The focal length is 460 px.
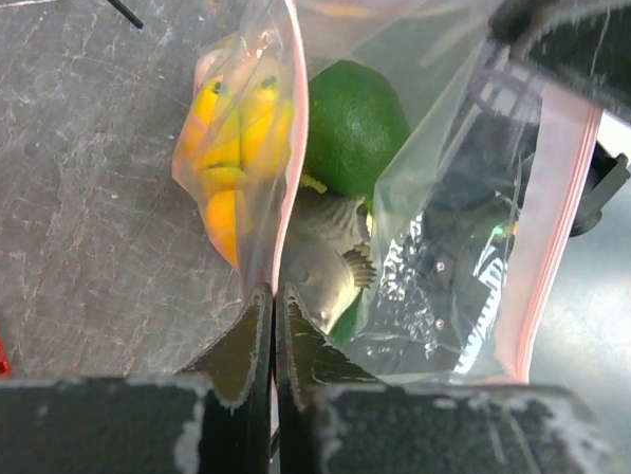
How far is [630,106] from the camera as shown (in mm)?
122

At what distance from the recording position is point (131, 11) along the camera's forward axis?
0.405 meters

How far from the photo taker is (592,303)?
0.511 meters

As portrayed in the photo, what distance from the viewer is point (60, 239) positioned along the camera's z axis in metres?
0.354

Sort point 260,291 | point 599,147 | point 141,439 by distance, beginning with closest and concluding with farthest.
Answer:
1. point 141,439
2. point 260,291
3. point 599,147

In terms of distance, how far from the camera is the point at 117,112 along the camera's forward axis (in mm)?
385

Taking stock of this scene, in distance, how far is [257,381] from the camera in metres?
0.075

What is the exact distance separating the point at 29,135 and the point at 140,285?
0.154 meters

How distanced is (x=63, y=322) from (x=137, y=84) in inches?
8.40

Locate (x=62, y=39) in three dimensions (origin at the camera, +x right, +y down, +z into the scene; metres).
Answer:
(-0.221, -0.172, 0.380)

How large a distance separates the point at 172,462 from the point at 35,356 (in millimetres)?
377

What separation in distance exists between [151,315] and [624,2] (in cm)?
35.3

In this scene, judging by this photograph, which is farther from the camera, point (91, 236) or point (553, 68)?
point (91, 236)

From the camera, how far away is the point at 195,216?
393 millimetres

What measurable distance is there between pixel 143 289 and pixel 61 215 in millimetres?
90

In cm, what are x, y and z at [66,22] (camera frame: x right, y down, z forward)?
(-22.0, -18.9, 38.3)

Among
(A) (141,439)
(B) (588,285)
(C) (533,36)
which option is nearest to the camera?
(A) (141,439)

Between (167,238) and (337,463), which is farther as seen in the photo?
(167,238)

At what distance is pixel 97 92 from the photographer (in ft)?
1.256

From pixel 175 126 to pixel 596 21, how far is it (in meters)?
0.354

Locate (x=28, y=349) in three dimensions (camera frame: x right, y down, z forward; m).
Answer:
(-0.222, 0.087, 0.335)

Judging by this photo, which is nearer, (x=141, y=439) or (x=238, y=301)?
(x=141, y=439)

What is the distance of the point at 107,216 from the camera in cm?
36.9
